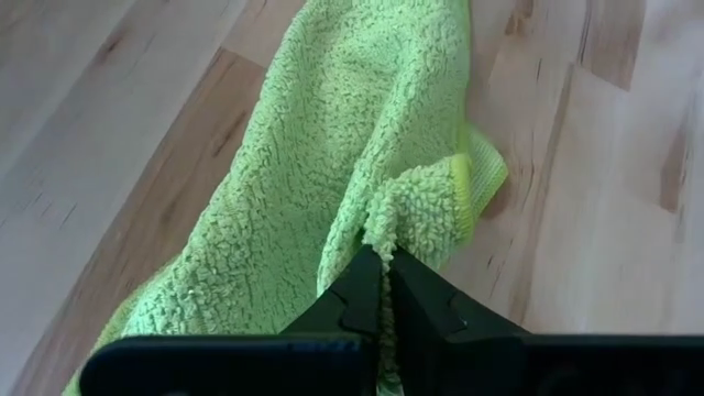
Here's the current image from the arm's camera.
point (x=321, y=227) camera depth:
0.141 m
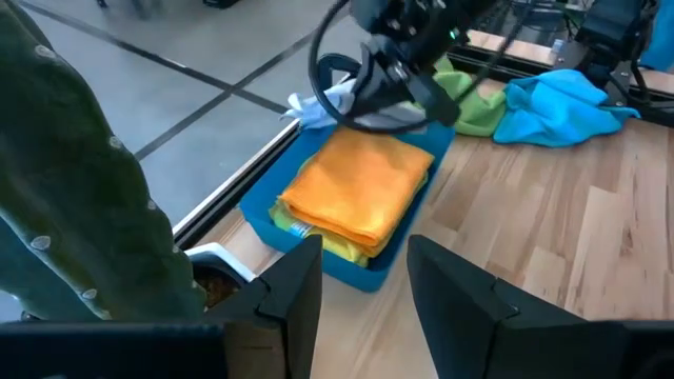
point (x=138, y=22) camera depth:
2.957 m
